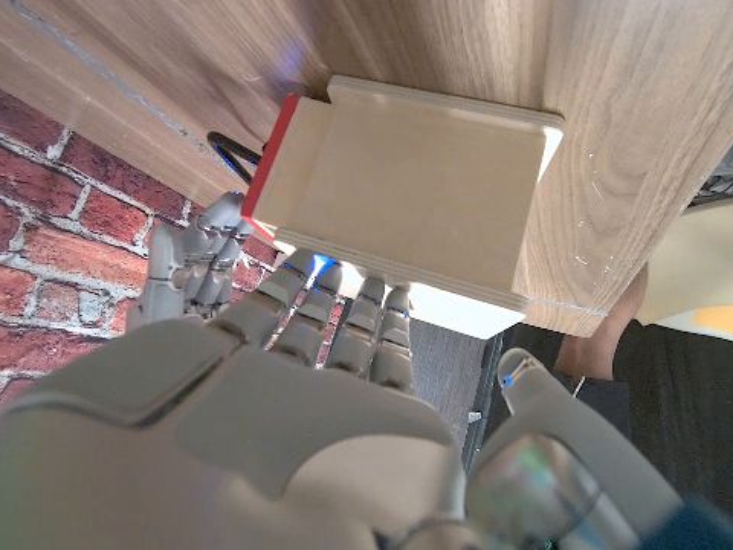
spatial distance the spot at (648, 321) to the tabletop at (629, 92) - 2124 mm
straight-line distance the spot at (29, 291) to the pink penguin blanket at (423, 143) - no pink penguin blanket in view
